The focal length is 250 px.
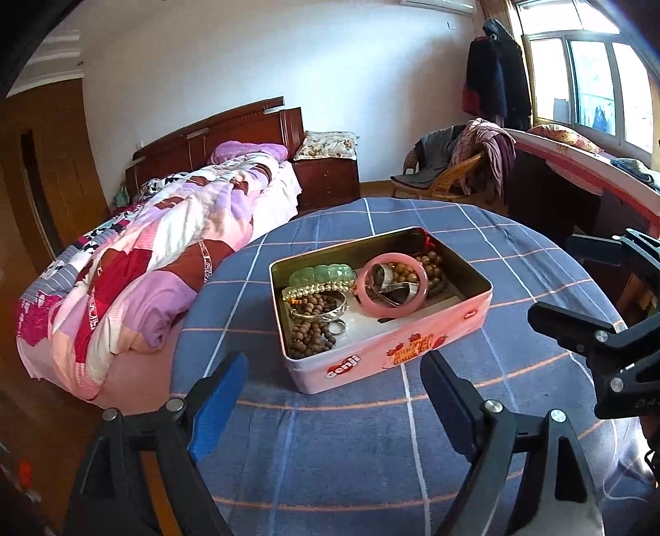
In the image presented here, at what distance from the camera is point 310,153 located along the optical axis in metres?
1.862

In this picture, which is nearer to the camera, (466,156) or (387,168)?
(466,156)

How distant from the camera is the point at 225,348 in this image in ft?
0.785

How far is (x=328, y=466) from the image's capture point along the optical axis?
0.464ft

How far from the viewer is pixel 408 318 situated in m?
0.250

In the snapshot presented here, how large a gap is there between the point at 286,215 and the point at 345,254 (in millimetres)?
1256

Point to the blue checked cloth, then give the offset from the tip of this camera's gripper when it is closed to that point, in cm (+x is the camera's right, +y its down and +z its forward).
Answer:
(351, 454), offset (1.3, 8.5, 1.9)

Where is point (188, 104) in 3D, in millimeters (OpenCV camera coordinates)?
(-1435, -1783, 1742)

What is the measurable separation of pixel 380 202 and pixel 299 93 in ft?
6.837

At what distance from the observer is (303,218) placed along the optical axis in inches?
18.09

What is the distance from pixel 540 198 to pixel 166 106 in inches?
128.97

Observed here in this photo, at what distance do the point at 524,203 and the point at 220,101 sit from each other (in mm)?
2632

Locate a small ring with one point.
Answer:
(336,328)

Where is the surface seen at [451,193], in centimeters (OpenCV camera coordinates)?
(56.7, -43.2, 106.9)

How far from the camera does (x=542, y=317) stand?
0.101 m

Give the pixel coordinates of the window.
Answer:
[594, 82]

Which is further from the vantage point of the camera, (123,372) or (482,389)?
(123,372)

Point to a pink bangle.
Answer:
(392, 285)

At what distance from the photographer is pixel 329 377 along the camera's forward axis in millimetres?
190

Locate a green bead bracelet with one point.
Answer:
(322, 274)

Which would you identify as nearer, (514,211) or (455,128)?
(455,128)

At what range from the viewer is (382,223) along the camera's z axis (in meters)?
0.422

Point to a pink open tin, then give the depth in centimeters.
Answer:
[392,351], 19.5 centimeters
